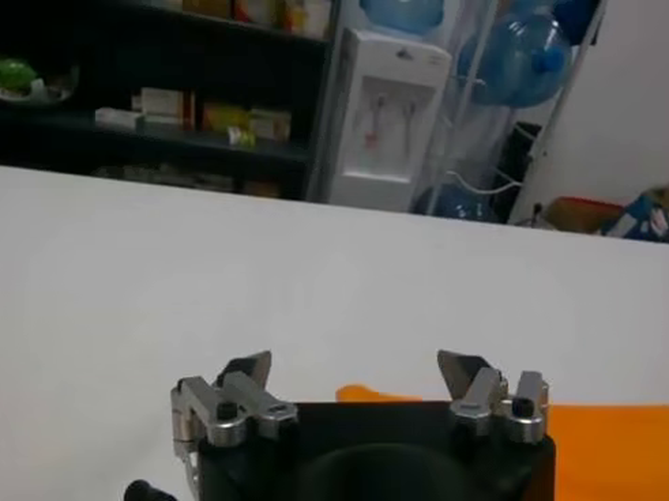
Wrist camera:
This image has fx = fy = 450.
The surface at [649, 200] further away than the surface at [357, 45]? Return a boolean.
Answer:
True
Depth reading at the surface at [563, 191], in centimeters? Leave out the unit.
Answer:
209
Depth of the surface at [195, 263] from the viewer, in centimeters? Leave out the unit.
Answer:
36
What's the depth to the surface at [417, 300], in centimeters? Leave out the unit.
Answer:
37
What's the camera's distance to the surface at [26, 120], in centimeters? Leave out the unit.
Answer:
138
